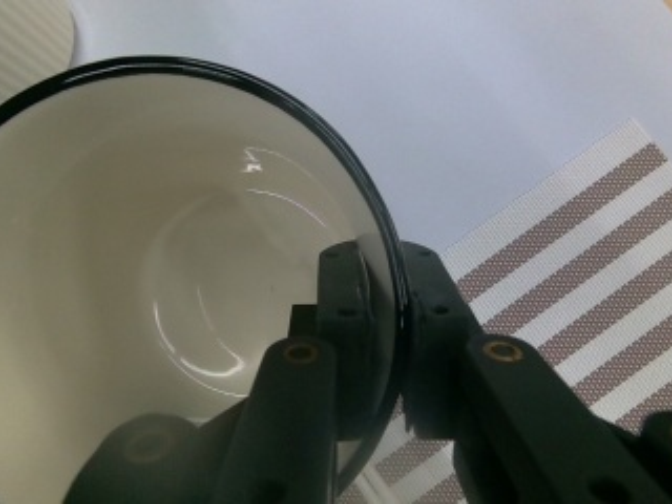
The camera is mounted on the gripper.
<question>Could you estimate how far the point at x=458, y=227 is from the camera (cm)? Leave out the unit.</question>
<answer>21.5</answer>
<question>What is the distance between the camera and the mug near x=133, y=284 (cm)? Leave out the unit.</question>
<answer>13.9</answer>
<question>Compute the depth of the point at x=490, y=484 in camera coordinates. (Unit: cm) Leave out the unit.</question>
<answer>6.3</answer>
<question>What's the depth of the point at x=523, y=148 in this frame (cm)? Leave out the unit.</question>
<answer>21.7</answer>
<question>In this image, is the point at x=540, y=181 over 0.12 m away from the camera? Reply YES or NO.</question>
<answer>YES</answer>
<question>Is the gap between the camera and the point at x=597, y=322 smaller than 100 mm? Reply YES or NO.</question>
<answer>NO</answer>
